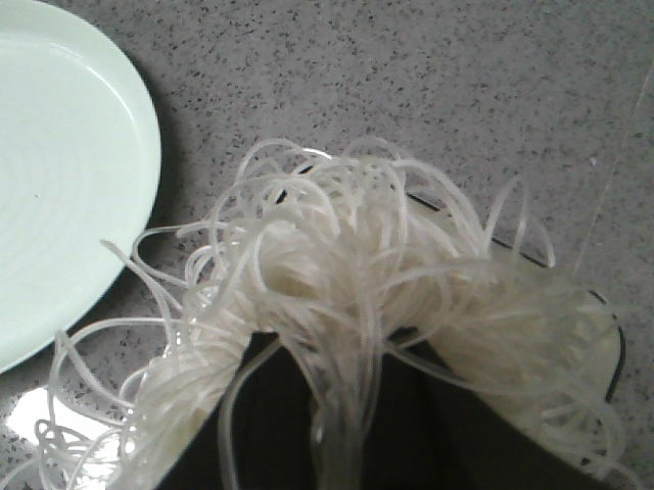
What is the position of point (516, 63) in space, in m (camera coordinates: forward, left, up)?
(0.262, -0.099, 0.088)

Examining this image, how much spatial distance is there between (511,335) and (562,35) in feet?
0.68

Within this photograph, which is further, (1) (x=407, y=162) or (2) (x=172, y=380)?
(1) (x=407, y=162)

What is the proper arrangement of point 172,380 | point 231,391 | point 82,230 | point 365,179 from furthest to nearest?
1. point 82,230
2. point 365,179
3. point 172,380
4. point 231,391

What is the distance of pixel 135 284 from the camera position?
0.21m

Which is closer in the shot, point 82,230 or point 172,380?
point 172,380

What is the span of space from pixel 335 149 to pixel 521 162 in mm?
89

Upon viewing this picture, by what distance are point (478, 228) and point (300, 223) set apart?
0.228 ft

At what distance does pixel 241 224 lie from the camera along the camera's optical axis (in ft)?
0.53

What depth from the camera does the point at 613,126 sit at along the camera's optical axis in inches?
9.91

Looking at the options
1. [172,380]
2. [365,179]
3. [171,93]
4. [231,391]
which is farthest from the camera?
[171,93]

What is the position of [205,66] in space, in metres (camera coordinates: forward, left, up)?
(0.251, 0.059, 0.083)

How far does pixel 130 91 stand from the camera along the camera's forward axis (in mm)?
226

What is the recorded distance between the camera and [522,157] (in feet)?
0.80

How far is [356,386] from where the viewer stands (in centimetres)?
9.0

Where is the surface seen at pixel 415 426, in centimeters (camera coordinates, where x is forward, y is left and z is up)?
(7.9, -1.4, -3.0)

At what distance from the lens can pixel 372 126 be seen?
0.25 m

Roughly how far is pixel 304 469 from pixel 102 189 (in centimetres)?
18.7

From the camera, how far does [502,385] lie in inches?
4.73

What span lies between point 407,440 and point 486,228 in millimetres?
155

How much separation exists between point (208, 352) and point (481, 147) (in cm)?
17.3

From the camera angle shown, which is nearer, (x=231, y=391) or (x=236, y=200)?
(x=231, y=391)

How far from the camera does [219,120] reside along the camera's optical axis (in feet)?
0.79
